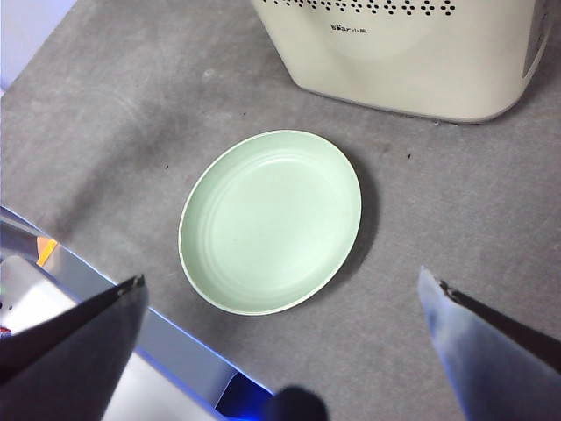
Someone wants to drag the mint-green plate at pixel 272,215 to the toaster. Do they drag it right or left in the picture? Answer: right
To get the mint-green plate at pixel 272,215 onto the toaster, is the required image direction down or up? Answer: up
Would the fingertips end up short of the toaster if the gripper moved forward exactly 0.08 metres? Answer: yes
